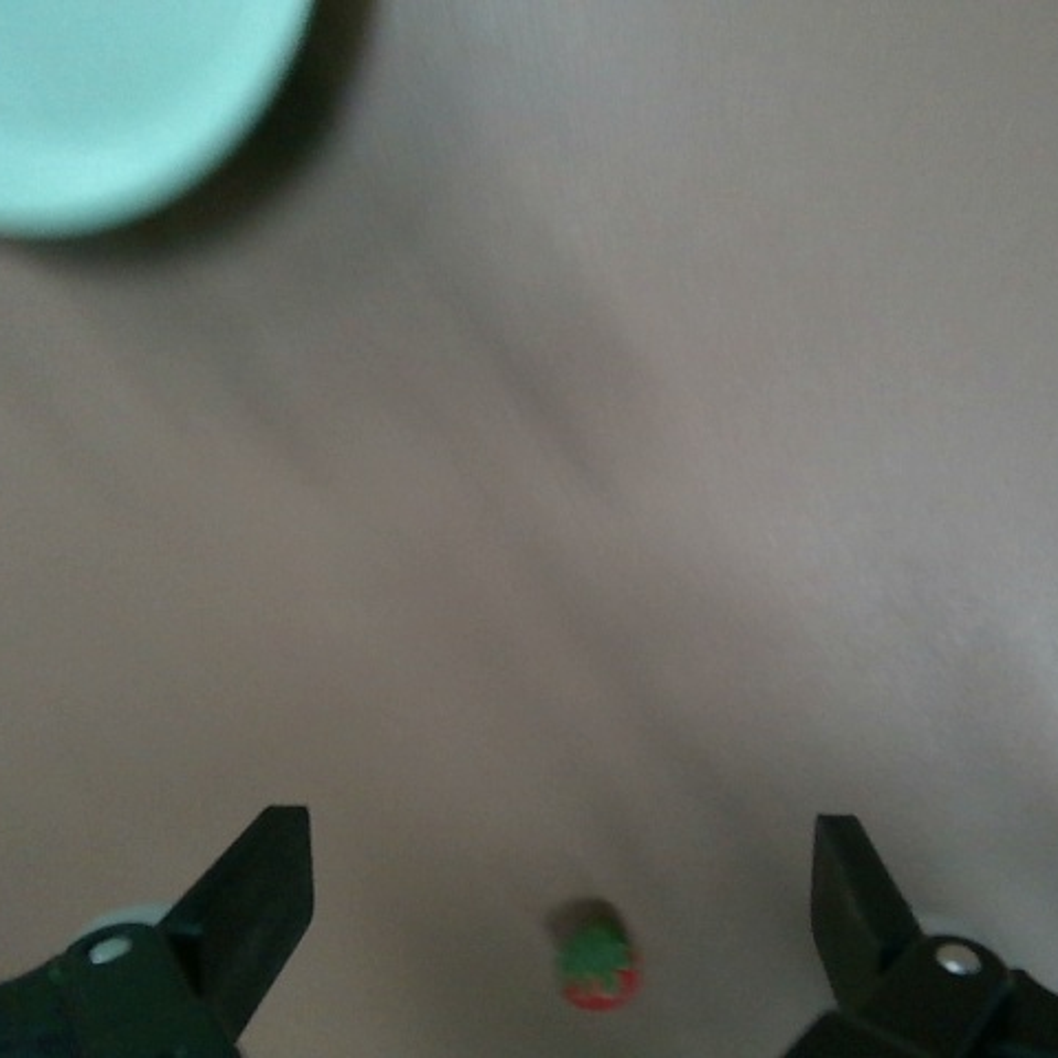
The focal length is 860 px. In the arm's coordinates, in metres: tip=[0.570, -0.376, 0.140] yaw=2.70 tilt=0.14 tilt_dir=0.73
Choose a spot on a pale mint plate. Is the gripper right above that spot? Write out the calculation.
Pale mint plate: at (60, 115)
Going straight down, the gripper lands at: (609, 627)
Error right in the picture ≈ -0.171 m
Error up in the picture ≈ 0.174 m
Picture right, in the arm's axes = (cos(yaw), sin(yaw)) = (cos(2.70), sin(2.70)) = (-0.904, 0.427)
Picture up, in the arm's axes = (-sin(yaw), cos(yaw)) = (-0.427, -0.904)
Move = error right × picture right + error up × picture up = -0.171 × (-0.904, 0.427) + 0.174 × (-0.427, -0.904) = (0.080, -0.230) m
New position = tip + move = (0.570, -0.376) + (0.080, -0.230) = (0.650, -0.606) m
Length of the move = √(0.080² + (-0.230)²) = 0.244 m
Lined up (within 0.02 m)? 0.244 ≥ 0.02, so no
